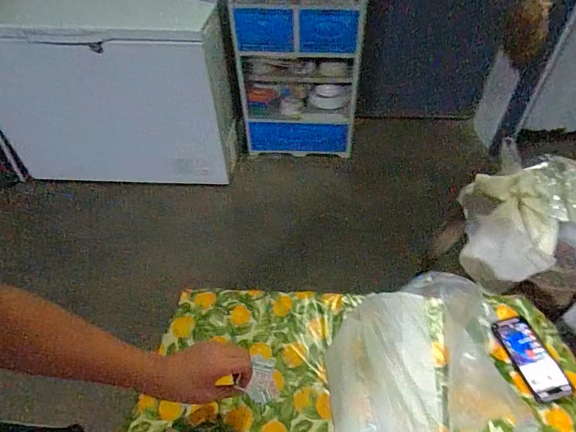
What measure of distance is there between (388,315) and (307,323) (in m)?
0.167

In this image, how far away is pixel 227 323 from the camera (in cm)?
79.3

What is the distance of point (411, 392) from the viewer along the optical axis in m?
0.668

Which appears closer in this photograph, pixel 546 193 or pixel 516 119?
pixel 546 193

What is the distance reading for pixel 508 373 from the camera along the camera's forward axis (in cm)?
69.9

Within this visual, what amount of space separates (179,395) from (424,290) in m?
0.530

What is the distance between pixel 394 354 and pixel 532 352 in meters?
0.270

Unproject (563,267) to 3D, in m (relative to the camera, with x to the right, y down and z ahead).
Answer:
(0.738, 0.139, 0.977)

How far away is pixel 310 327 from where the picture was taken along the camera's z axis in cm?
77.4

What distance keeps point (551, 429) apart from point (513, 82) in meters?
1.977

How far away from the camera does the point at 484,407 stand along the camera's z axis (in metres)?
0.624

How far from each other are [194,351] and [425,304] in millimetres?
485

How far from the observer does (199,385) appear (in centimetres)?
55.2

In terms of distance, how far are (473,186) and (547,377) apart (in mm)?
628

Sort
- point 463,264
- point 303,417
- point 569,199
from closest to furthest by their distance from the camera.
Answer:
point 303,417 < point 569,199 < point 463,264

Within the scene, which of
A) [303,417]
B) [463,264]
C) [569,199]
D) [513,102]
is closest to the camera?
[303,417]

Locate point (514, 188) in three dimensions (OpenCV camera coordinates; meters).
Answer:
(0.644, -0.078, 1.040)

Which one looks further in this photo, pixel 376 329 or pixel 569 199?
pixel 569 199

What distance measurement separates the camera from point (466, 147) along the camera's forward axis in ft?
5.585

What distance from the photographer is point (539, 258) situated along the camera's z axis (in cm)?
94.5

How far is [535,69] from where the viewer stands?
6.295 ft

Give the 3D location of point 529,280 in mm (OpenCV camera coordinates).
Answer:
(684, 184, 1035)
